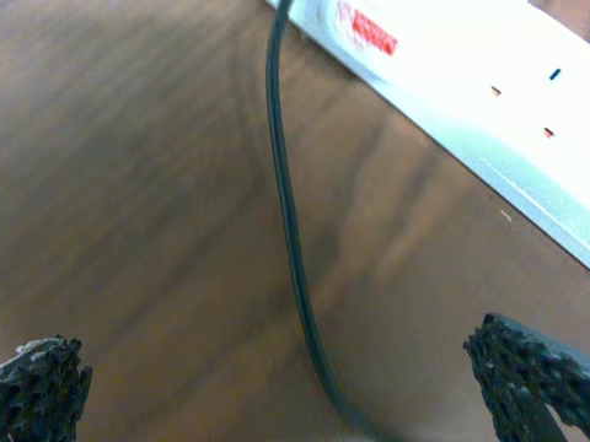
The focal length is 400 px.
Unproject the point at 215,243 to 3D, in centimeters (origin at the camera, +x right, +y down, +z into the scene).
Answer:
(-2.9, 0.8, 14.3)

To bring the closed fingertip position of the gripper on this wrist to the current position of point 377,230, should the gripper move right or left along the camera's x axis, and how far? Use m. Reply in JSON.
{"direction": "right", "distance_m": 0.039}

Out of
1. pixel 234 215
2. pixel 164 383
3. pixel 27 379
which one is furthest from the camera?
pixel 234 215

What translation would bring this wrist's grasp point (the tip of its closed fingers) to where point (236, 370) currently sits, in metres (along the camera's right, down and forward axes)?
(-0.011, 0.015, 0.037)

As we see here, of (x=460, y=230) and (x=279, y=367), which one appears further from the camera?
(x=460, y=230)

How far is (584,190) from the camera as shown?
135 millimetres

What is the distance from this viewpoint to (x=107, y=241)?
13.8cm

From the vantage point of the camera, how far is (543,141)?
0.137 m

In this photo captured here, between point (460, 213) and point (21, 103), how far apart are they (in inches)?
7.03

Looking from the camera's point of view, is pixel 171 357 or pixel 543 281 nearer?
pixel 171 357

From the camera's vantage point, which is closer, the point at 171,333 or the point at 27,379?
the point at 27,379

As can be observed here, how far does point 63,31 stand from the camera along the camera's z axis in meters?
0.162

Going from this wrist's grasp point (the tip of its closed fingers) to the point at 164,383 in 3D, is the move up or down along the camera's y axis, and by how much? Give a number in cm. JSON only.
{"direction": "down", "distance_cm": 1.9}

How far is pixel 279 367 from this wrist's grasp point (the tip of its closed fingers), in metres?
0.042

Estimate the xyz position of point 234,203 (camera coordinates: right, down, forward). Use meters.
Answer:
(-0.023, -0.007, 0.149)

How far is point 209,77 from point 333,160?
0.062m

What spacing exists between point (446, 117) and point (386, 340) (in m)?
0.083

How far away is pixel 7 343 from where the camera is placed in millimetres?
124

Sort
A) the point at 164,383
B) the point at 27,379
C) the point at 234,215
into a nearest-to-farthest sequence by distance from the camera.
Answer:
the point at 27,379, the point at 164,383, the point at 234,215

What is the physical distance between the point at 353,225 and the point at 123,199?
0.086m

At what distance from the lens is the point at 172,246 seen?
0.462 feet

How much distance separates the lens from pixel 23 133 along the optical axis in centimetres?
14.6

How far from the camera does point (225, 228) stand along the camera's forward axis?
0.477 feet

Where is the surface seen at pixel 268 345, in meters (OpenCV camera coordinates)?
(-0.009, 0.042, 0.135)

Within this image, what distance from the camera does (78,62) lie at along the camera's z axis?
158mm

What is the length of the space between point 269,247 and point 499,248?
87mm

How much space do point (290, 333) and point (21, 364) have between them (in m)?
0.083
